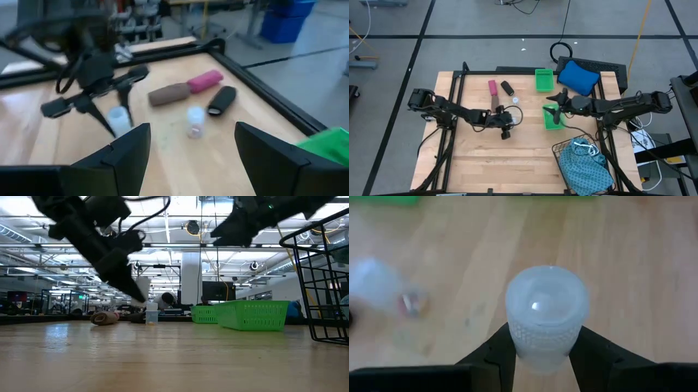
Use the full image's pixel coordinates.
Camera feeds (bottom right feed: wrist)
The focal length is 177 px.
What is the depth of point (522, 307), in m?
0.07
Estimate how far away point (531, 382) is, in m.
0.14
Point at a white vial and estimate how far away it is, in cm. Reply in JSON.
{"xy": [546, 315], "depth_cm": 6.3}
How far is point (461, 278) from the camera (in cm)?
19.5
